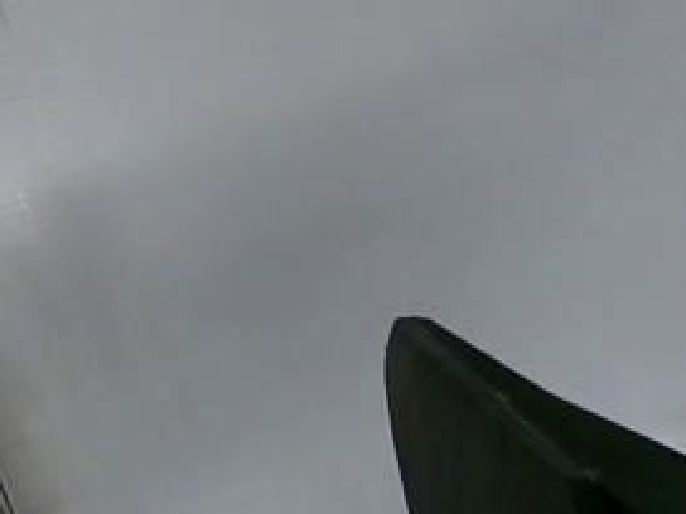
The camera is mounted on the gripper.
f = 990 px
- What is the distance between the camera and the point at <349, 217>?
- 17.3 in from the camera.
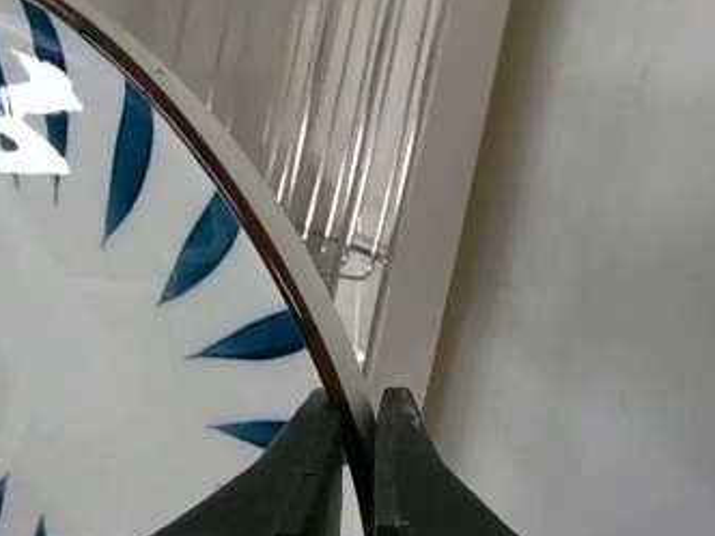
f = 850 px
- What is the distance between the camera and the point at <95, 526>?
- 8.8 in from the camera.
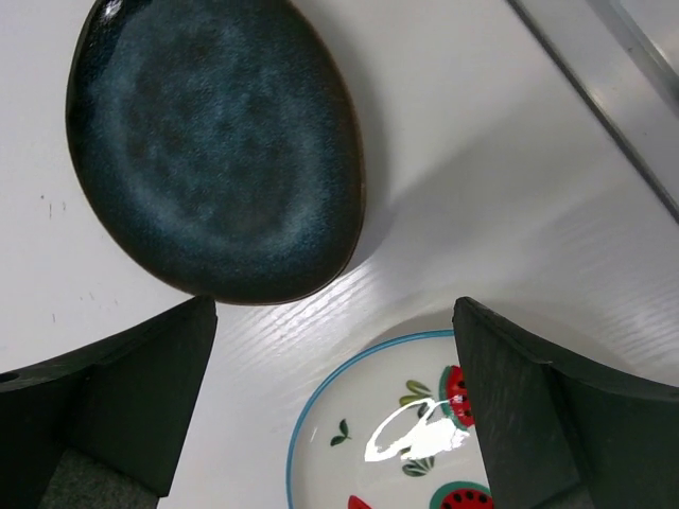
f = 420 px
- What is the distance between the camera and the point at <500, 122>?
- 7.3 in from the camera.
